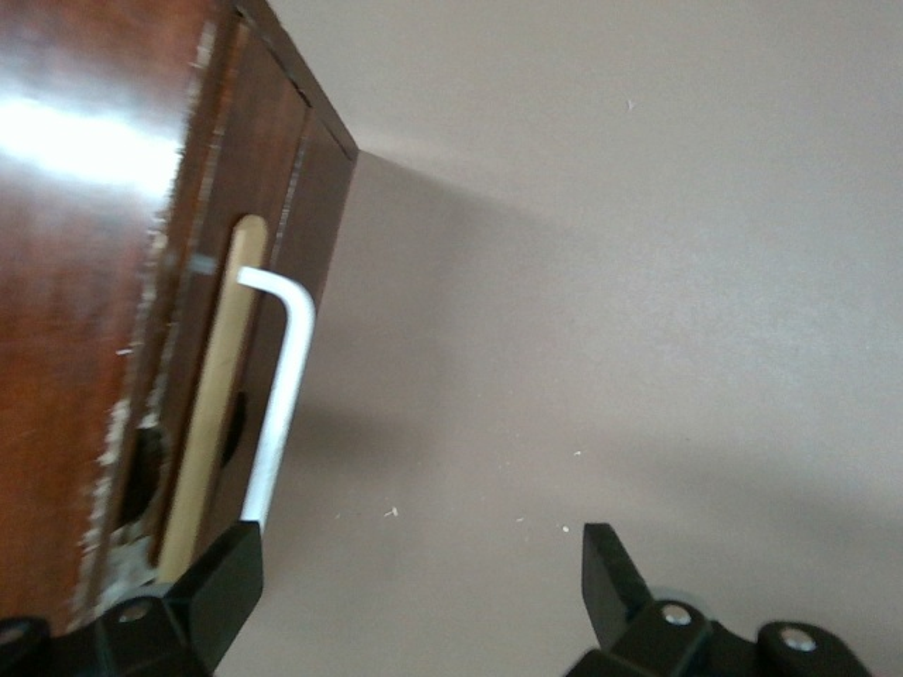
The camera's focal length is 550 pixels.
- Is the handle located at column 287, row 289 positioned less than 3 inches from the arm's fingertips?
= Nope.
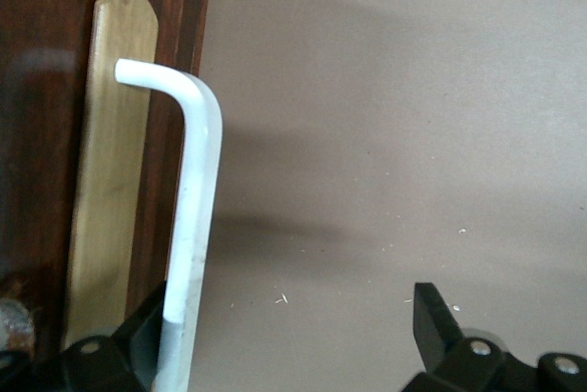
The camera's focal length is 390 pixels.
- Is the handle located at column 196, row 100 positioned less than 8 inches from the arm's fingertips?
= Yep.
